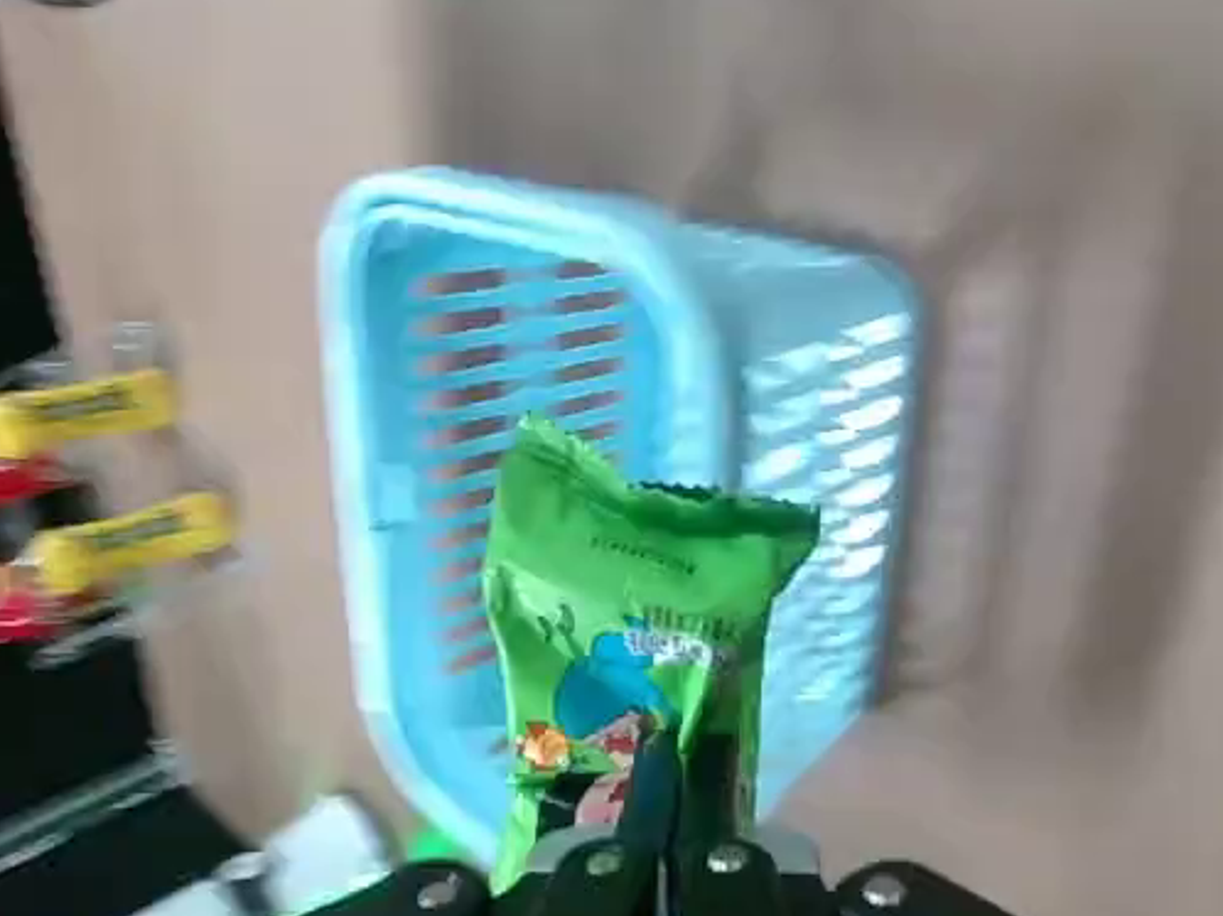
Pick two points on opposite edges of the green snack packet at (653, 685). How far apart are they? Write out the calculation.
True span ≈ 4.4 cm
Edge pixels: (500, 650), (758, 710)
Span in pixels = √((758 - 500)² + (710 - 650)²) = 265 px
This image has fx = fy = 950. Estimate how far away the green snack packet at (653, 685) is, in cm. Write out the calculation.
Depth = focal length · true span / span in pixels = 950 · 4.4 / 265 = 15.8 cm
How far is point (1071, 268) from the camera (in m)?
0.39
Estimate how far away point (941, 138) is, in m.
0.41
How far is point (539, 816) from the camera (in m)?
0.15
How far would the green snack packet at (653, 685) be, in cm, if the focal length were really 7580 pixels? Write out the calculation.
Depth = focal length · true span / span in pixels = 7580 · 4.4 / 265 = 125.9 cm
